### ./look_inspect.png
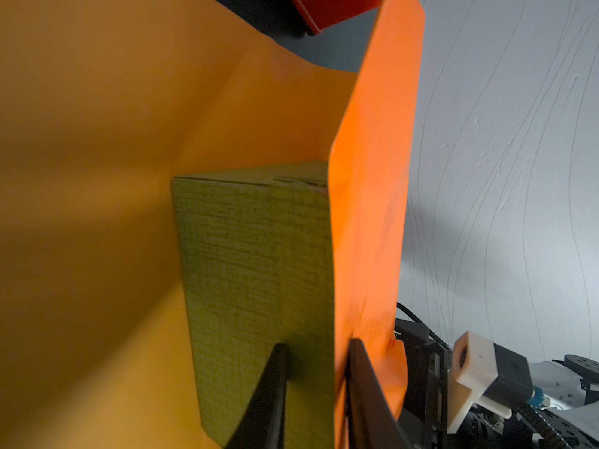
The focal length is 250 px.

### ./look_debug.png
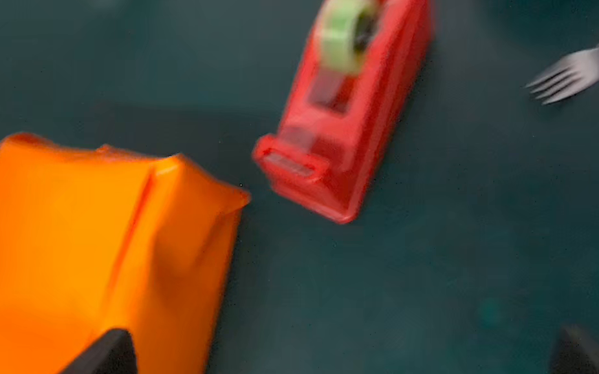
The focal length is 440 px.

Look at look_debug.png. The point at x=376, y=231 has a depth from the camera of twenty-eight centimetres.
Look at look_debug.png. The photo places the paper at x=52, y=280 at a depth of twenty-five centimetres.
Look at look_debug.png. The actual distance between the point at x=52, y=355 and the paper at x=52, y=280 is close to three centimetres.
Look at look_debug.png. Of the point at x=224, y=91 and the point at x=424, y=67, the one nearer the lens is the point at x=424, y=67.
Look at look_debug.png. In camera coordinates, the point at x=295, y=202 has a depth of thirty centimetres.
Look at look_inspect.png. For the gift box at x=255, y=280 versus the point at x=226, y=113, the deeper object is the point at x=226, y=113.
